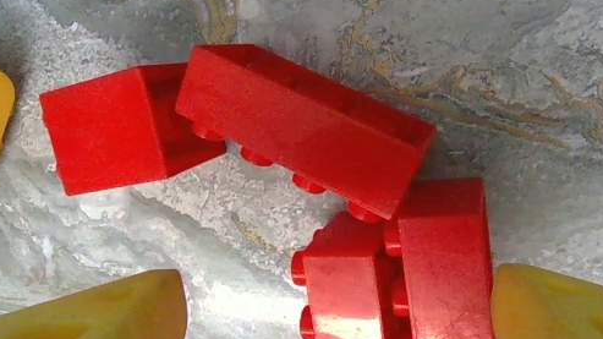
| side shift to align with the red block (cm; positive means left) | 5.9 |
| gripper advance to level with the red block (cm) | 4.8 |
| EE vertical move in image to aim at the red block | up |
